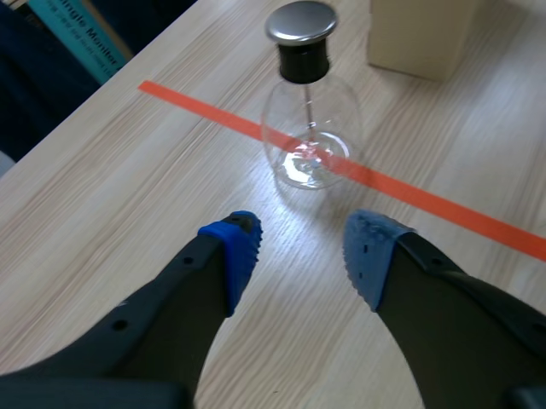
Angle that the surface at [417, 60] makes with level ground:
88°
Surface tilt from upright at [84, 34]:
12°
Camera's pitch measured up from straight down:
32°
